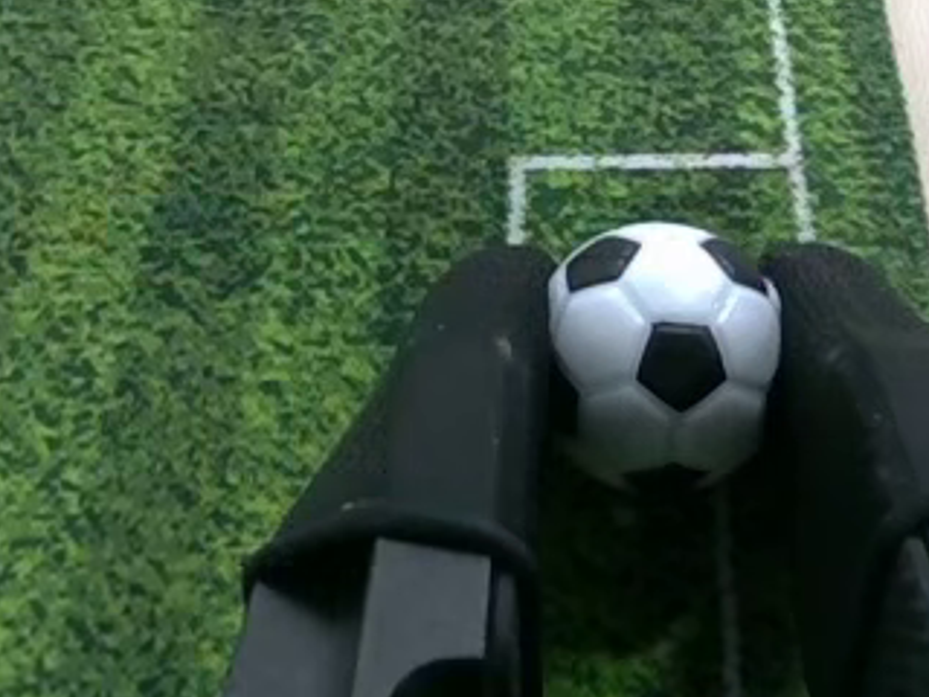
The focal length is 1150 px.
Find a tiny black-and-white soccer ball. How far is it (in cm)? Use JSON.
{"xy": [666, 352], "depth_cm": 8.4}
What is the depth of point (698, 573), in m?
0.10
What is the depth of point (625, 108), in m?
0.13
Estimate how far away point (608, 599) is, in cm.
9.7
